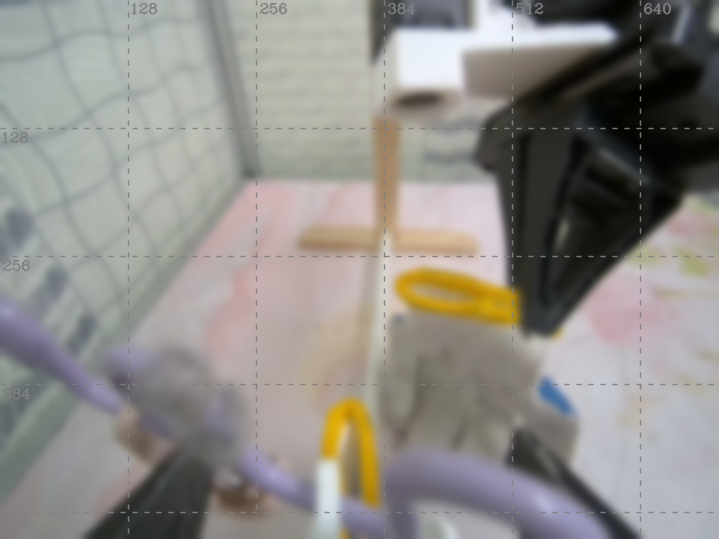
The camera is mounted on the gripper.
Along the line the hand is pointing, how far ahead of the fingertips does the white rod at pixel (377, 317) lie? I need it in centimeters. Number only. 21.8
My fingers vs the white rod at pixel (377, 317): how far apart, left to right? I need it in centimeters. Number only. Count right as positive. 1.8
